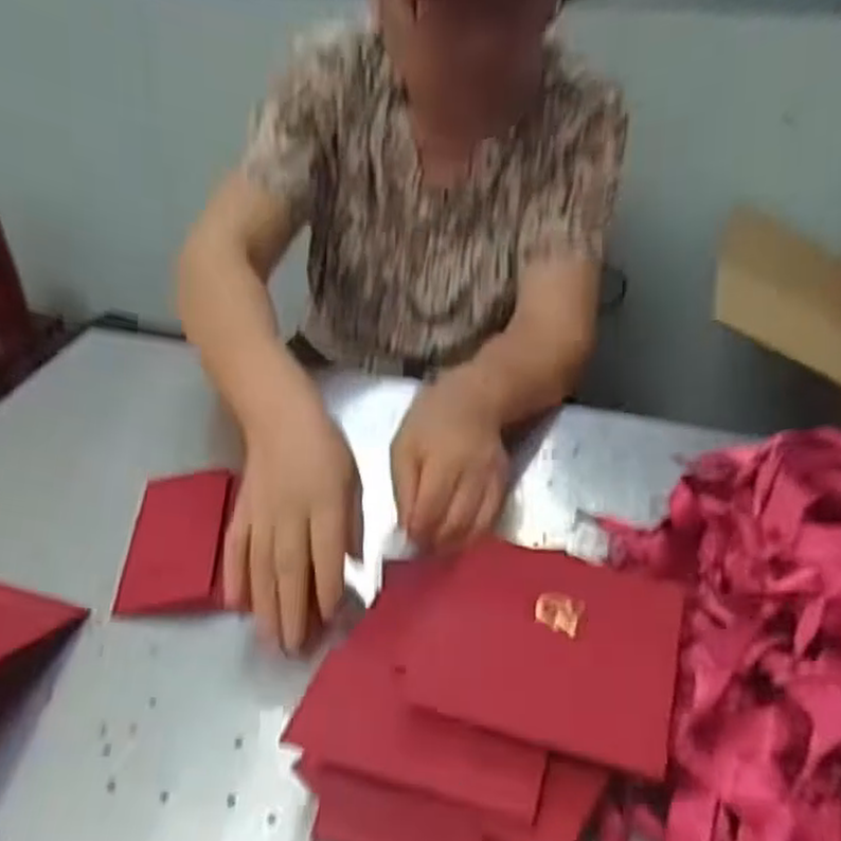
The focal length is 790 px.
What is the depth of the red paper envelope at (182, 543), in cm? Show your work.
Edges: (173, 475), (173, 614)
Physical size ≈ 10.4 cm
Apparent size = 614 − 475 = 139 px
Depth = focal length × physical size ÷ apparent size = 790 × 10.4 ÷ 139 = 59.1 cm
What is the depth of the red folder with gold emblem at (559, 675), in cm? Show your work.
Edges: (410, 613), (676, 682)
Physical size ≈ 16.4 cm
Apparent size = √((676 − 410)² + (682 − 613)²) = 275 px
Depth = focal length × physical size ÷ apparent size = 790 × 16.4 ÷ 275 = 47.1 cm
